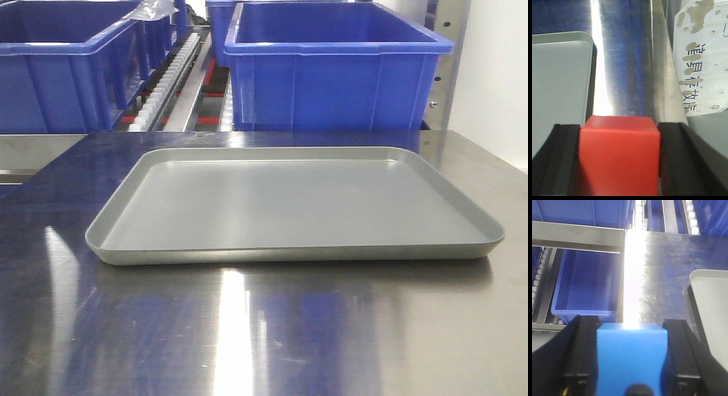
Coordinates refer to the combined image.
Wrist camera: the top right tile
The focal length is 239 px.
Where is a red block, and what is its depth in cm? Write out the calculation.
Position in the image: (619, 153)
Endpoints: (579, 157), (659, 157)
Size in the image = 659 - 579 = 80 px
Real size: about 3.2 cm
Depth = focal length * real size / size in the image = 239 * 3.2 / 80 = 9.6 cm
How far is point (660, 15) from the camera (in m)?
0.47
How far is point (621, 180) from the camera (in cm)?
9.6
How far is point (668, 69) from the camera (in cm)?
37.5
